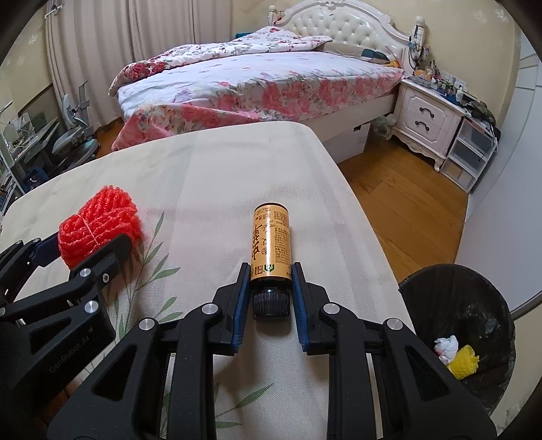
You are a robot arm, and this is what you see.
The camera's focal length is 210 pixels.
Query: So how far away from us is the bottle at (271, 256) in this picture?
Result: 11.3 centimetres
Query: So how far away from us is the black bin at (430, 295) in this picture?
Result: 19.8 centimetres
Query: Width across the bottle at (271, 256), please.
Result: 2.2 centimetres
